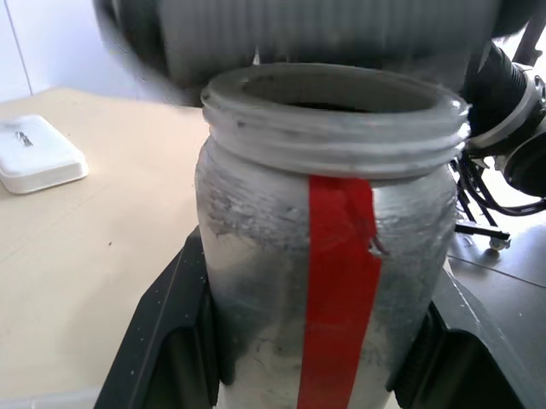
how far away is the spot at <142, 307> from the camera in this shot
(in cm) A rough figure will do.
6 cm.
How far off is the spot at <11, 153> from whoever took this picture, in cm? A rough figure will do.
38 cm.
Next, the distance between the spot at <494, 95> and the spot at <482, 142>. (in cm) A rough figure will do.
4 cm.
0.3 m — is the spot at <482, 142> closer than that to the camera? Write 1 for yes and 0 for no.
1
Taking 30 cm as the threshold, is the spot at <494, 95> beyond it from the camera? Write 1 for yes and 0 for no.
0
